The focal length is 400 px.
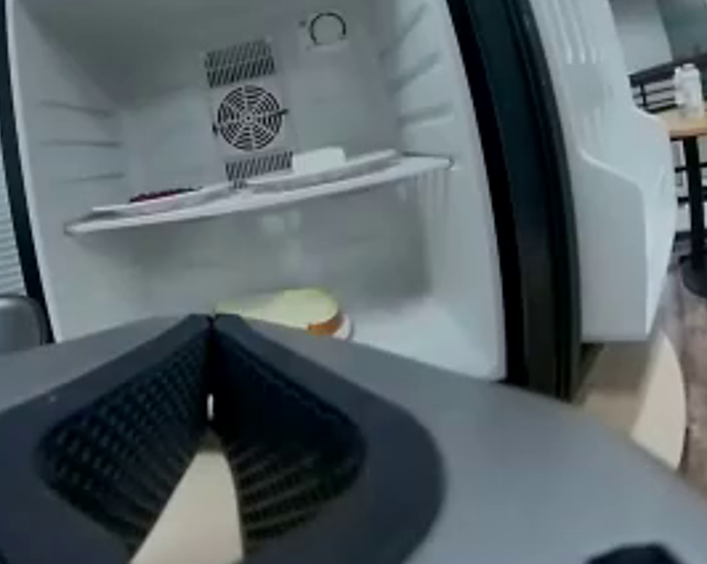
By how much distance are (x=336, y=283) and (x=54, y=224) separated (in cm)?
34.5

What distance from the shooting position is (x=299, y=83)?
1.506ft

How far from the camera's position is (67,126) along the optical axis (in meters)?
0.32

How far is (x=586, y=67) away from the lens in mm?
400

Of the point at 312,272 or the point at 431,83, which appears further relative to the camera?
the point at 312,272

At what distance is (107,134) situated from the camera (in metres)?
0.41

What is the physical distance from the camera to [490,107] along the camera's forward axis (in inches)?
11.39

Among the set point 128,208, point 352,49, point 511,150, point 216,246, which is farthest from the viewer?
point 216,246

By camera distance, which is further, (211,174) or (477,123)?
(211,174)

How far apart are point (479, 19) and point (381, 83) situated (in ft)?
0.76

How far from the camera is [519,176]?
290 millimetres

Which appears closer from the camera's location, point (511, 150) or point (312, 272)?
point (511, 150)

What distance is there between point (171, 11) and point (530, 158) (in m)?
0.39

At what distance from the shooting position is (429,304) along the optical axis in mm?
493

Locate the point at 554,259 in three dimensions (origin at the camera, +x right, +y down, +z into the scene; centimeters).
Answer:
(14.3, -0.9, 30.1)

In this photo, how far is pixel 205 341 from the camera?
0.351 ft

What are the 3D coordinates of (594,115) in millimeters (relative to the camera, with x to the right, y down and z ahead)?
(270, -154, 412)

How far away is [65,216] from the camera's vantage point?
32.2 cm

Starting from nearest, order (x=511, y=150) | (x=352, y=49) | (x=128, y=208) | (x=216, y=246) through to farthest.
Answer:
1. (x=511, y=150)
2. (x=128, y=208)
3. (x=352, y=49)
4. (x=216, y=246)

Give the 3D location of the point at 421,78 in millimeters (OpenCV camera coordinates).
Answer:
(71, -177, 346)

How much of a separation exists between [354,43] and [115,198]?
36.1 cm

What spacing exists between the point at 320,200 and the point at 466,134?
0.24 m

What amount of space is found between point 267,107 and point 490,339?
349 mm
